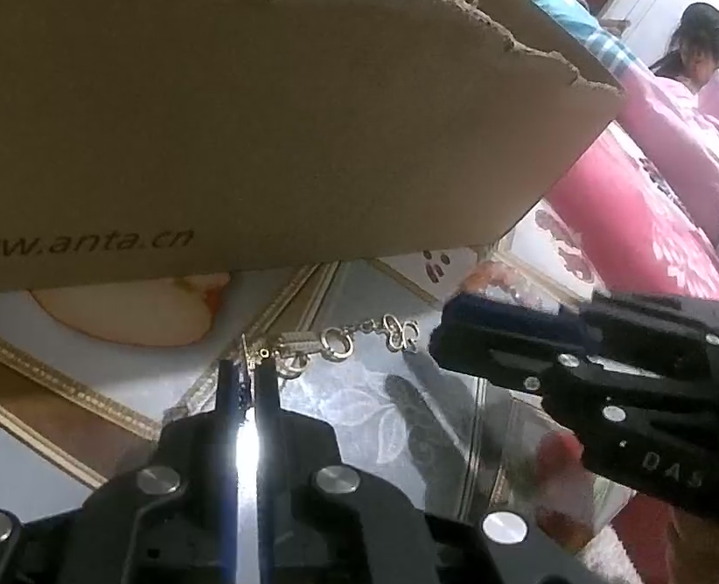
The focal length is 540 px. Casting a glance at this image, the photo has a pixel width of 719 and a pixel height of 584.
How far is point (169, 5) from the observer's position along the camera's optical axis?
0.264 feet

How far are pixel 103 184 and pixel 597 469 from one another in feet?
0.496

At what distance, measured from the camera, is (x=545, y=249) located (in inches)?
13.10

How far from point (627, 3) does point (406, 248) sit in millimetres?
2969

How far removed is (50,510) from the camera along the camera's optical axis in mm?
101

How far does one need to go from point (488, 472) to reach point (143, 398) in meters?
0.126

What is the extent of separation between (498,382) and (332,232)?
77 millimetres

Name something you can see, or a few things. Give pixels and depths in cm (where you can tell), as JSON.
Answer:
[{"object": "torn cardboard box", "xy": [155, 82], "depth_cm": 9.4}, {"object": "pink cushion", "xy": [655, 205], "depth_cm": 49.4}, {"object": "thin gold chain", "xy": [335, 341]}]

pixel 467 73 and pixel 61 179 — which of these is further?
pixel 467 73

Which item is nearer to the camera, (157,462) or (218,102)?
(157,462)

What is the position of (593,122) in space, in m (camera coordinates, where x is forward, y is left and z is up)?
(0.229, -0.114, 0.076)

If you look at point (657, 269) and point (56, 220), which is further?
point (657, 269)

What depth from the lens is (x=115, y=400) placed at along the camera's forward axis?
0.127 m

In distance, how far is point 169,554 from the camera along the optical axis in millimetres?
68

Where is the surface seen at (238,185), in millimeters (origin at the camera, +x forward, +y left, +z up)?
(137, 32, 28)

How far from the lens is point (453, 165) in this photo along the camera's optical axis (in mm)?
190

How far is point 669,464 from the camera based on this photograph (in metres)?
0.123

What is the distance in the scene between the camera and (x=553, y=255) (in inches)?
13.16
